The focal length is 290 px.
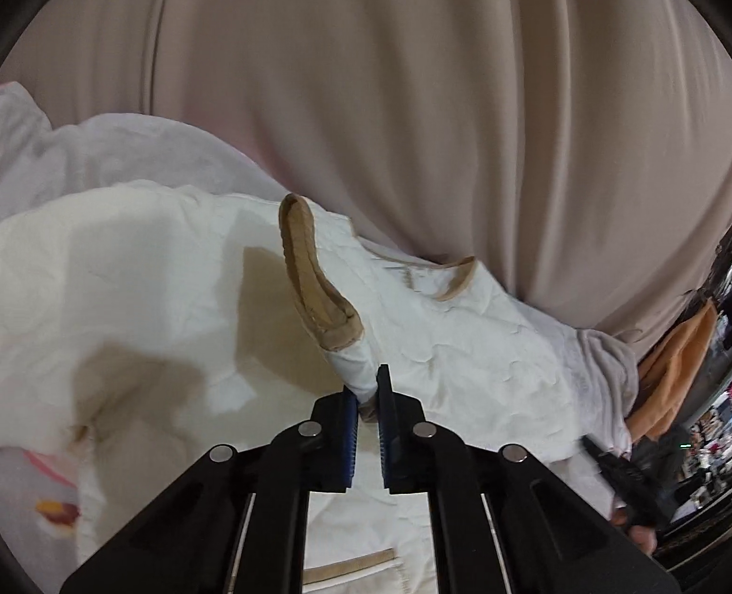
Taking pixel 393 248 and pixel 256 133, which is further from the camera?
pixel 393 248

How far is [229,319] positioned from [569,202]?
40.2 centimetres

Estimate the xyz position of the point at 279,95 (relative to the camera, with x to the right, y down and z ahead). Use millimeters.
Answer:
(-85, -196, 225)

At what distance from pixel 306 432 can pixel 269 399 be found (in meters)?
0.089

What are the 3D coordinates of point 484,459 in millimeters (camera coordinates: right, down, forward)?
(33, 45, 66)

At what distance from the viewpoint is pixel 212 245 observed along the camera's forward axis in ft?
0.535

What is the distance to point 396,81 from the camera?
21.3 cm

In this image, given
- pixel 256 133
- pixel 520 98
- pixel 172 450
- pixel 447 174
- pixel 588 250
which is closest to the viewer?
pixel 172 450

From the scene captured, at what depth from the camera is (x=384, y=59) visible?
0.642 ft

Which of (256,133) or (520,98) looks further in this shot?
(256,133)

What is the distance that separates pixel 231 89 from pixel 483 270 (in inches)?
14.49

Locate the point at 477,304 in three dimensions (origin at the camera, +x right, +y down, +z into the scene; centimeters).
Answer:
(13.4, 0.9, 33.3)

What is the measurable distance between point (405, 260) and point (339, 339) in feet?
1.014

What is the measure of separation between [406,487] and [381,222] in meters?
0.327

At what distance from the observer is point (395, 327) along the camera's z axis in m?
0.247

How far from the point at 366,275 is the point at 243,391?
0.502 ft

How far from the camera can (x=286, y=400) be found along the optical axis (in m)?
0.157

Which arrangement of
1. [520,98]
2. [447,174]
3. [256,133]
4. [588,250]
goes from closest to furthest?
[520,98] < [256,133] < [447,174] < [588,250]

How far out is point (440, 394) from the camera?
233 millimetres

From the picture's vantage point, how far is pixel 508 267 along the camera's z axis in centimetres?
42.4

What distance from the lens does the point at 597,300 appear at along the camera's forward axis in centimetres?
49.5

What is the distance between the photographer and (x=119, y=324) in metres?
0.111

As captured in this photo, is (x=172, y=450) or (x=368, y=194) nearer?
(x=172, y=450)
